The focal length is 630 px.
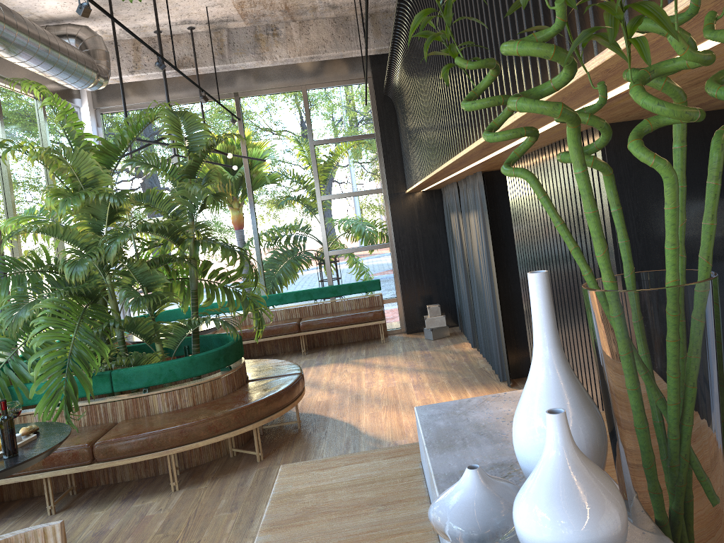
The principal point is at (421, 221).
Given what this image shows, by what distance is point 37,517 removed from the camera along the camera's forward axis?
4.31m

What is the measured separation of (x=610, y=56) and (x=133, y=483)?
4.74 meters

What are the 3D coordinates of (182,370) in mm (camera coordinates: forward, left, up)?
(4863, 1856, -1158)

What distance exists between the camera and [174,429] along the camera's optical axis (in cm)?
438

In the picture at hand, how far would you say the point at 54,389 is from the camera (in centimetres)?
437

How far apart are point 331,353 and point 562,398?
776 centimetres

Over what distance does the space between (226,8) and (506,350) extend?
5.15 metres

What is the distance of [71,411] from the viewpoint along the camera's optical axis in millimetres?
4484

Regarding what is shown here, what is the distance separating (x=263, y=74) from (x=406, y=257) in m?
3.35

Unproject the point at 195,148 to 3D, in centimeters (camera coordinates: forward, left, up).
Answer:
(553, 200, 64)

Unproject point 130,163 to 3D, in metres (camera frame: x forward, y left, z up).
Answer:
(5.30, 2.46, 0.49)

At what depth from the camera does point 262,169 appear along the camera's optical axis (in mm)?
9125

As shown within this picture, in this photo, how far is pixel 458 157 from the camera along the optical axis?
12.9 ft

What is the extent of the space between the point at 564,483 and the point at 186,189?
5235 millimetres

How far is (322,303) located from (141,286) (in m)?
3.90

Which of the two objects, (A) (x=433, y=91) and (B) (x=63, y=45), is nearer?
(A) (x=433, y=91)

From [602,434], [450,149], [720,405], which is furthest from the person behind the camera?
[450,149]

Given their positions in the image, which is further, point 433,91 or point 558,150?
point 433,91

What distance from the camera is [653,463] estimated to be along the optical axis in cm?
92

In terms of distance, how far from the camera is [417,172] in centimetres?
716

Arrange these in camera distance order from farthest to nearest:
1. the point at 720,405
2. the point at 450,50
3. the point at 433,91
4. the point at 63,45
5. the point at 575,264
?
1. the point at 63,45
2. the point at 433,91
3. the point at 575,264
4. the point at 450,50
5. the point at 720,405

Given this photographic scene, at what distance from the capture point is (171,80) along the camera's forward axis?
8907mm

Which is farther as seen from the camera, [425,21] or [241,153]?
[241,153]
